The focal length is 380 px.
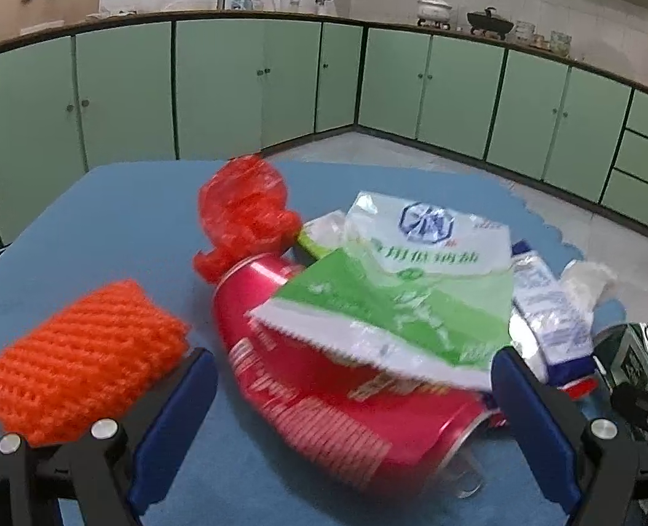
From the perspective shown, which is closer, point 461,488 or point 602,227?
point 461,488

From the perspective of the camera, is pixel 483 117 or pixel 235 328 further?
pixel 483 117

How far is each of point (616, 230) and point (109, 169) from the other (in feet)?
7.019

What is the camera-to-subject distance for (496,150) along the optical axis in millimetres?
1971

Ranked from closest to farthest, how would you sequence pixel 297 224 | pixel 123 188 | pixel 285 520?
pixel 285 520 < pixel 297 224 < pixel 123 188

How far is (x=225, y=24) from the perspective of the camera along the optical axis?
1.410m

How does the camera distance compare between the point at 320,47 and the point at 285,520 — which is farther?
the point at 320,47

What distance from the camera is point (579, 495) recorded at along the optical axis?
5.2 cm

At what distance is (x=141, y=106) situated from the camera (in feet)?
4.336

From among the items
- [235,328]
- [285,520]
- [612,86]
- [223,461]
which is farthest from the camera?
[612,86]

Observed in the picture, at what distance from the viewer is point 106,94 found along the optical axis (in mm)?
1176

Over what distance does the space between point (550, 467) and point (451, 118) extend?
2.312 metres

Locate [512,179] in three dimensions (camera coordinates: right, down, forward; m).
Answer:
(1.095, -0.491, 1.977)

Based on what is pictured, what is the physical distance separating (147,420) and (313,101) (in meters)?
2.247

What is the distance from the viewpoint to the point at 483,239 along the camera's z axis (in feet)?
0.770

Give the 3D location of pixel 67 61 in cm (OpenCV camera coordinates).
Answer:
(-94.0, -70.4, 98.1)

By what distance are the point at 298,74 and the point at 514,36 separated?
131.0 cm

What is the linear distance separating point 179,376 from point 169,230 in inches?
10.20

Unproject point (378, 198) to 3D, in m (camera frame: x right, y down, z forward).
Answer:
(0.040, -0.047, 0.272)

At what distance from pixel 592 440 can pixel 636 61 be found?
271.9 centimetres

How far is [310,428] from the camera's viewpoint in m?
0.136

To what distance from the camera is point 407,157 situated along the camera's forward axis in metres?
2.133

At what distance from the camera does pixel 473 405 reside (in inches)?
4.92
